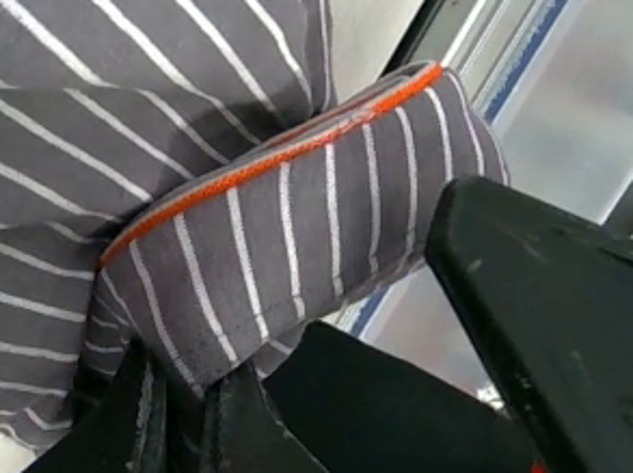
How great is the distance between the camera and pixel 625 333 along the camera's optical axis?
0.113 meters

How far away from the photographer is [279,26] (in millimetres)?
128

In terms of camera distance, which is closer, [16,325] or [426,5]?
[16,325]

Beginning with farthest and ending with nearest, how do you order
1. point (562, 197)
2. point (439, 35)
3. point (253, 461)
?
point (562, 197), point (439, 35), point (253, 461)

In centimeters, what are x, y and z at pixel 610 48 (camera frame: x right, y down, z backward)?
(12.9, -8.3, -39.1)

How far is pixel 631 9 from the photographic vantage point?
0.385 m

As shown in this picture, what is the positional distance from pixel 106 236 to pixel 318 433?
0.066 meters

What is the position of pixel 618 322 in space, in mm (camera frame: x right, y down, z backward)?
(39, 11, -113)

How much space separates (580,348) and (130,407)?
57 mm

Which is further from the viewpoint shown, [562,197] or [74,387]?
[562,197]

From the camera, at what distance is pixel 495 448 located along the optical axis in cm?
18.6

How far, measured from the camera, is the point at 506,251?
0.112 metres

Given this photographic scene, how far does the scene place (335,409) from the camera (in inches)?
6.79

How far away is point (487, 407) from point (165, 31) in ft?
0.380

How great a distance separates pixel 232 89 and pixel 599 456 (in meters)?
0.070

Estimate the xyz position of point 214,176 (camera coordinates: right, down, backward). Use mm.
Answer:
(-15, -9, -123)

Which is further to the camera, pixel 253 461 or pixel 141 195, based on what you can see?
pixel 141 195

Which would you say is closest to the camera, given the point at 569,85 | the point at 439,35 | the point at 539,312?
the point at 539,312

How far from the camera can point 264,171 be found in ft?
0.405

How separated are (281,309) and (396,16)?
95 mm

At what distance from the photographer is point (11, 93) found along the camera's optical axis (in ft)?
0.328

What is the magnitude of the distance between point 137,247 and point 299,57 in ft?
0.131

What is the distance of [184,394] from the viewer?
114 mm
